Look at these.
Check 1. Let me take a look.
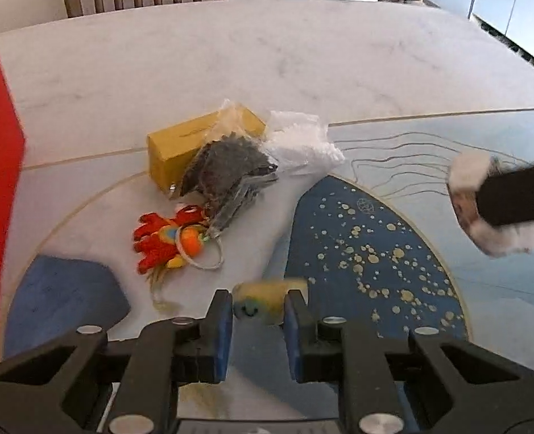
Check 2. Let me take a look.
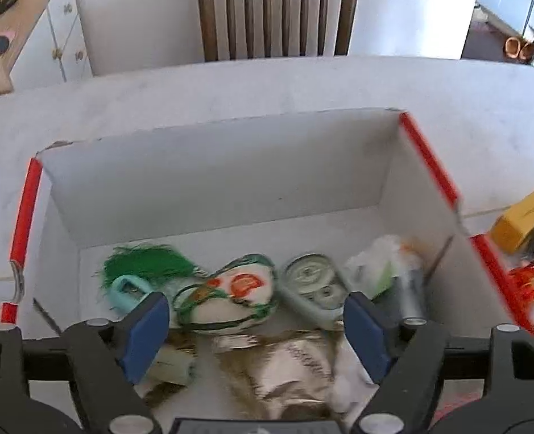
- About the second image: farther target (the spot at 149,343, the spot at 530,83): the spot at 530,83
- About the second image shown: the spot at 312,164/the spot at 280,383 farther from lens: the spot at 312,164
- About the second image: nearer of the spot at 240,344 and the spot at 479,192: the spot at 240,344
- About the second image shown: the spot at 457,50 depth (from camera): 141.5 cm
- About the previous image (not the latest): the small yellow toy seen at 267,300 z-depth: 15.4 cm
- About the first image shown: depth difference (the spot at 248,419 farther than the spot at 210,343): 7.3 cm
